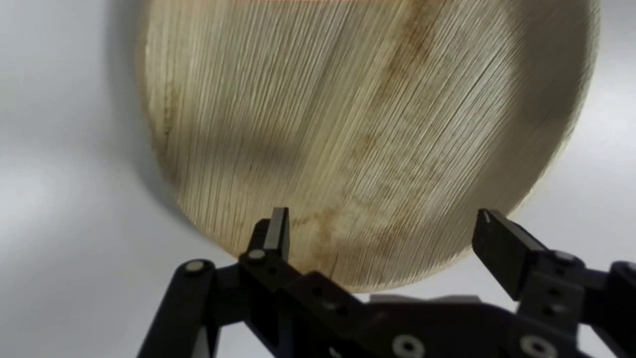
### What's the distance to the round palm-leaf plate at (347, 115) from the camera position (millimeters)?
219

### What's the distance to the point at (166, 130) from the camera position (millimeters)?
199

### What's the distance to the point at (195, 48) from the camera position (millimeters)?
198

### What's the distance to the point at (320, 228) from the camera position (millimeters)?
246

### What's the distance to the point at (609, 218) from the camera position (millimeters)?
264

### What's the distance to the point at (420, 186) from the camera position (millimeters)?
240

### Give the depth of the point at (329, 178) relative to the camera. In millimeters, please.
233

